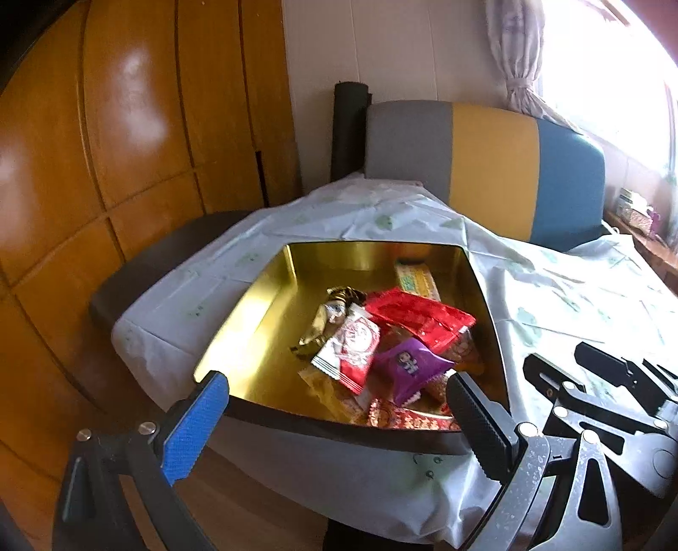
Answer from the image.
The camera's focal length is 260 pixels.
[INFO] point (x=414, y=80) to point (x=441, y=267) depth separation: 53.7 centimeters
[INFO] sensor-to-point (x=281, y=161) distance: 126.0 centimeters
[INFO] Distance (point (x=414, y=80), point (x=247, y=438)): 146.3 centimeters
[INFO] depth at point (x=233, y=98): 82.8 centimeters
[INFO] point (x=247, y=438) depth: 21.6 centimeters
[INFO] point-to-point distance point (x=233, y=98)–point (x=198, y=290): 96.8 centimeters
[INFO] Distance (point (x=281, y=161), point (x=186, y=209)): 65.7 centimeters
